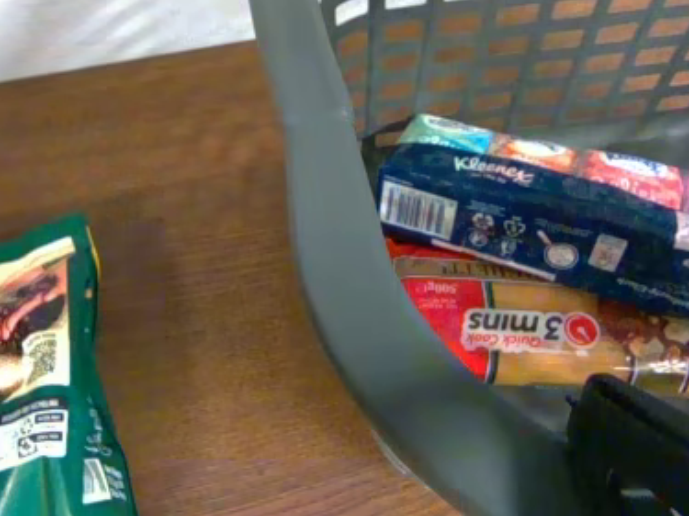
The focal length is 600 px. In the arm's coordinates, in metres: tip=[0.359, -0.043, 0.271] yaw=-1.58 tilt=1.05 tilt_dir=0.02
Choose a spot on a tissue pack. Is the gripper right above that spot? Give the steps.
Tissue pack: pixel (614, 219)
Spot straight below the gripper: below the image
Error right in the image ≈ 0.168 m
Error up in the image ≈ 0.144 m
Image right, in the arm's axes = (cos(yaw), sin(yaw)) = (cos(-1.58), sin(-1.58)) = (-0.009, -1.000)
Image up, in the arm's axes = (-sin(yaw), cos(yaw)) = (1.000, -0.009)
Move = error right × image right + error up × image up = 0.168 × (-0.009, -1.000) + 0.144 × (1.000, -0.009) = (0.142, -0.169) m
New position = tip + move = (0.359, -0.043) + (0.142, -0.169) = (0.501, -0.212) m
Length of the move = √(0.142² + (-0.169)²) = 0.221 m
Lined up (within 0.02 m)? 0.221 ≥ 0.02, so no
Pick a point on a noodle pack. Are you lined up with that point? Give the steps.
Noodle pack: pixel (557, 329)
Spot straight below the gripper: below the image
Error right in the image ≈ 0.143 m
Error up in the image ≈ 0.102 m
Image right, in the arm's axes = (cos(yaw), sin(yaw)) = (cos(-1.58), sin(-1.58)) = (-0.009, -1.000)
Image up, in the arm's axes = (-sin(yaw), cos(yaw)) = (1.000, -0.009)
Move = error right × image right + error up × image up = 0.143 × (-0.009, -1.000) + 0.102 × (1.000, -0.009) = (0.101, -0.144) m
New position = tip + move = (0.359, -0.043) + (0.101, -0.144) = (0.460, -0.187) m
Length of the move = √(0.101² + (-0.144)²) = 0.176 m
Lined up (within 0.02 m)? 0.176 ≥ 0.02, so no
